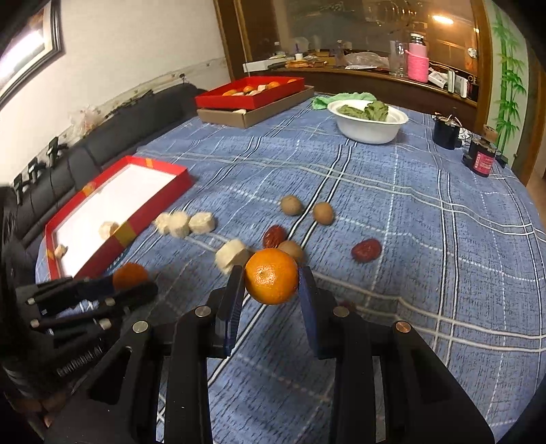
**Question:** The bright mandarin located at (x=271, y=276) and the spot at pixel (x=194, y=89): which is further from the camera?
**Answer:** spot at pixel (x=194, y=89)

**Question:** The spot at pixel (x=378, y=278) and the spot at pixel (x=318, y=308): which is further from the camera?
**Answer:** spot at pixel (x=378, y=278)

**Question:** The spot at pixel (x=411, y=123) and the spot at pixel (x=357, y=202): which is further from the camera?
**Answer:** spot at pixel (x=411, y=123)

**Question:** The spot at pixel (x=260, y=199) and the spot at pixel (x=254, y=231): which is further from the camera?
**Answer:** spot at pixel (x=260, y=199)

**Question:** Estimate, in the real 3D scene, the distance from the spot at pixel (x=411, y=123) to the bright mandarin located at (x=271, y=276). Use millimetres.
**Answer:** 502

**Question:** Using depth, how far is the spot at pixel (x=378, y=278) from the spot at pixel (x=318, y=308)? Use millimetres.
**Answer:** 104

